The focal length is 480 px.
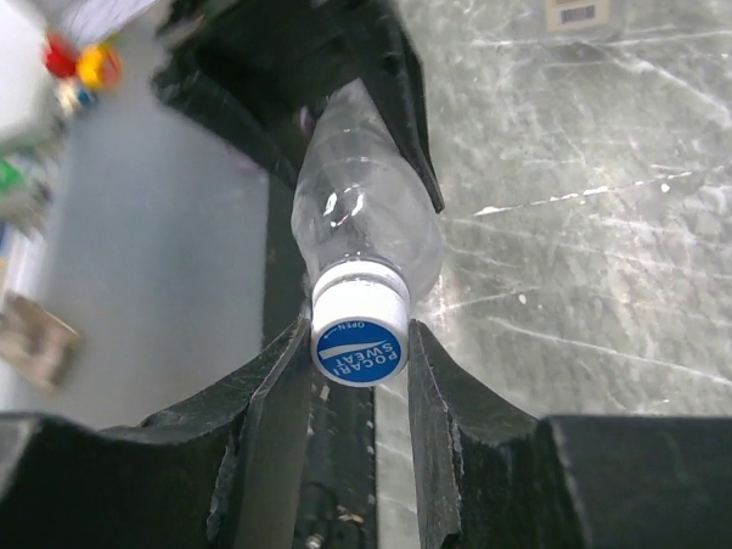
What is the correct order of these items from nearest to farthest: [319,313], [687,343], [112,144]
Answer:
[319,313] < [687,343] < [112,144]

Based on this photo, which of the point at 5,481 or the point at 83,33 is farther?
the point at 83,33

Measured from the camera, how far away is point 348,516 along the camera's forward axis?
0.391 m

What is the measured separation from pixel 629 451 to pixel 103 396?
0.612m

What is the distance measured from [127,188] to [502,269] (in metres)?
0.510

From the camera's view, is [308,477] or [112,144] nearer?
[308,477]

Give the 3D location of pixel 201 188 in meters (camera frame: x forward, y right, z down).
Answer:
(0.584, -0.200, -0.105)

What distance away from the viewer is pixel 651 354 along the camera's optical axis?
0.343 meters

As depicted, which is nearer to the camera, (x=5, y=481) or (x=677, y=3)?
(x=5, y=481)

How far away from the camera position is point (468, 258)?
0.422 m

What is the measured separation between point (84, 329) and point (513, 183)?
52.8cm

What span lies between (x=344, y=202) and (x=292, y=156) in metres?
0.063

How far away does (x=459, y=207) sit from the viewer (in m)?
0.442

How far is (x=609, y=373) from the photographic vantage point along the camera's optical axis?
35.0cm

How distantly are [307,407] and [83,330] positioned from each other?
1.850 ft

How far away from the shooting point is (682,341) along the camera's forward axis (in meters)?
0.338

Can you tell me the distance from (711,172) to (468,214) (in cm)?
19.2

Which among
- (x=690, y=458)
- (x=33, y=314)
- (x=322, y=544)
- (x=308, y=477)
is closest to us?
(x=690, y=458)

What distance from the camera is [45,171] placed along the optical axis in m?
0.736

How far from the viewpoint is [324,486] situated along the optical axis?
1.332 ft

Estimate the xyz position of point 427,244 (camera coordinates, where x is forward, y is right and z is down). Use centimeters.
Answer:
(18.0, 2.3, -1.1)

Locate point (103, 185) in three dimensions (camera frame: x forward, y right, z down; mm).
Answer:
(666, -363, -123)

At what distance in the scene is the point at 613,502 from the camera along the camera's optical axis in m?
0.030
